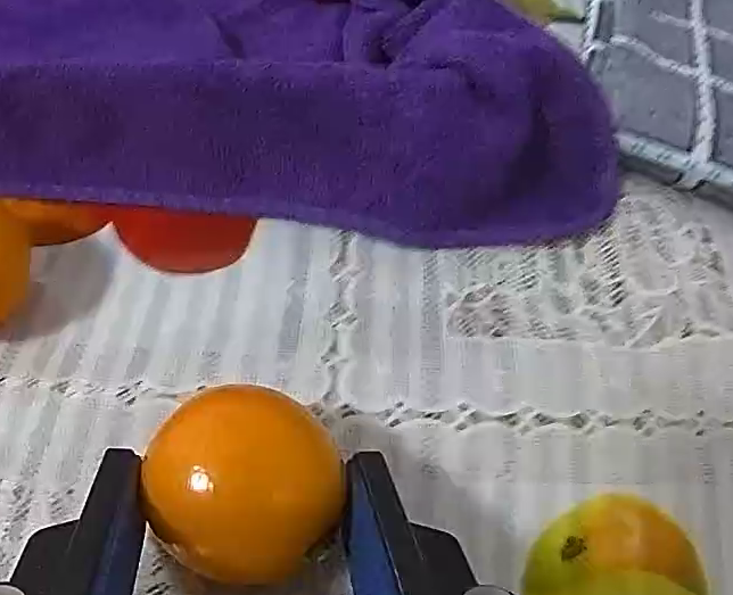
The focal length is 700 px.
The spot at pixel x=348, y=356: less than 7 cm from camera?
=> No
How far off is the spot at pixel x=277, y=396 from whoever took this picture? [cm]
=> 11.5 cm
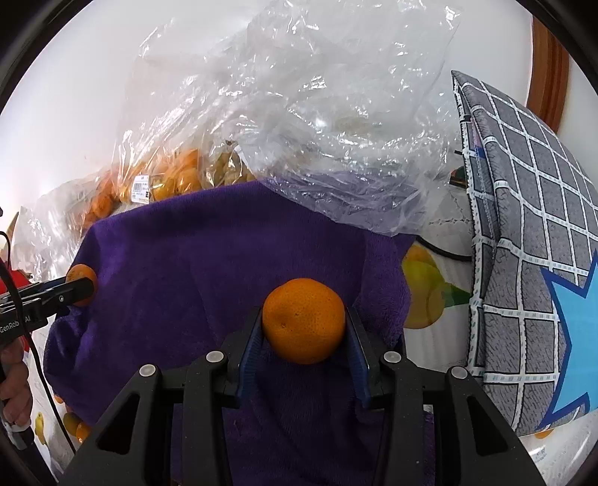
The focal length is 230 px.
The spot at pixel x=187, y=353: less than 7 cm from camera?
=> No
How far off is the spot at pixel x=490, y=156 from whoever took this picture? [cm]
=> 11.6 cm
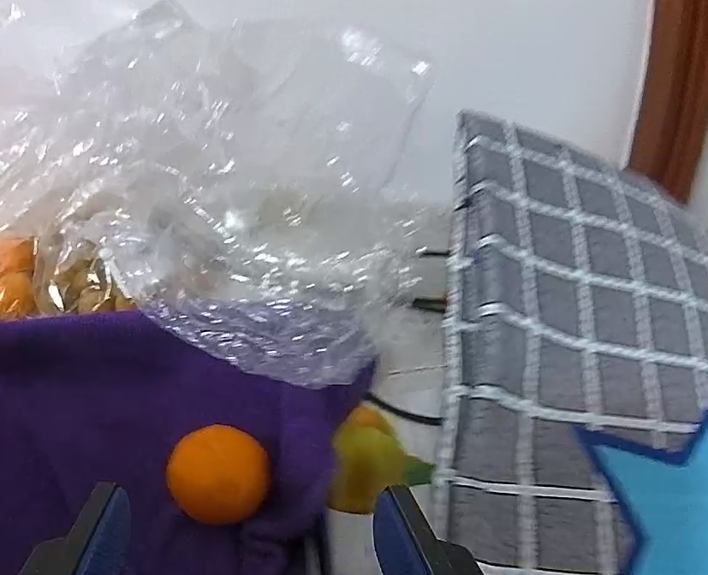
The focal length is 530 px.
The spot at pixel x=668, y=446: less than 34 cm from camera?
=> Yes
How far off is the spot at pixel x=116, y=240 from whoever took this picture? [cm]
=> 28.6 cm
